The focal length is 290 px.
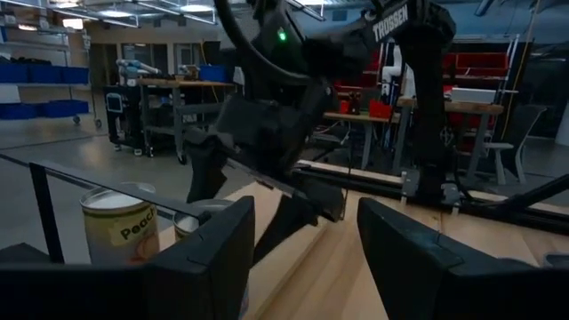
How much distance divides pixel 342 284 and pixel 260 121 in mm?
266

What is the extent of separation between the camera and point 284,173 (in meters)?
0.281

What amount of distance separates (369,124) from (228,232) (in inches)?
113.95

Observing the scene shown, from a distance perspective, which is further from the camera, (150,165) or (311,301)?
(150,165)

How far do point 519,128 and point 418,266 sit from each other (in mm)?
2845

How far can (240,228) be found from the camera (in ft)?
0.264

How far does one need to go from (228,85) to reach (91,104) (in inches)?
100.23

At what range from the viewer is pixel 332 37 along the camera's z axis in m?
0.293

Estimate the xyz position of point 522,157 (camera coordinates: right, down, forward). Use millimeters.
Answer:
(1847, -39, 2228)

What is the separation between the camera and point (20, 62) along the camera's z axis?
3.835m

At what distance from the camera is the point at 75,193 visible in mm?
2614

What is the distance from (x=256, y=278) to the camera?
12.81 inches

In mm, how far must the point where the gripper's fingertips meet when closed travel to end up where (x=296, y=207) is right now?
141

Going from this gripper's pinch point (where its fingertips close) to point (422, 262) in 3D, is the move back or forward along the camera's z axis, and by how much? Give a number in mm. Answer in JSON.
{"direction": "back", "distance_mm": 43}

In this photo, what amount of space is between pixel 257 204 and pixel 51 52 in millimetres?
5623

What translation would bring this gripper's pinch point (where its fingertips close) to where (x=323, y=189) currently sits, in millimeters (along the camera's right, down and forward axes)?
(22, 5, 143)

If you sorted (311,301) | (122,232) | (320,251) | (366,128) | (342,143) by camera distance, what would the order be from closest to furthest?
1. (122,232)
2. (311,301)
3. (320,251)
4. (366,128)
5. (342,143)

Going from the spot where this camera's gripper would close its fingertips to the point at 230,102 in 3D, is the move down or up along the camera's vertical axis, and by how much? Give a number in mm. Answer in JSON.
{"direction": "up", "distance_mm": 72}

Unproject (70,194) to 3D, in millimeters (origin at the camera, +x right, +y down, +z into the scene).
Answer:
(-1957, 285, 2585)

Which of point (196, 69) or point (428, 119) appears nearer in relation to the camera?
point (428, 119)

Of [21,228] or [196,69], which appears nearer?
[21,228]

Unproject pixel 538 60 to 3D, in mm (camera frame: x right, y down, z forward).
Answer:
(3057, -1237, 3456)

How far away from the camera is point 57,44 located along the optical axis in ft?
14.670

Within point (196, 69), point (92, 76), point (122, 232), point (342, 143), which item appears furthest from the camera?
point (92, 76)

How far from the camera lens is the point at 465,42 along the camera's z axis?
3.152 meters

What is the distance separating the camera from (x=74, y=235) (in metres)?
1.987

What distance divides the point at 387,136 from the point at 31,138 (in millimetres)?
4754
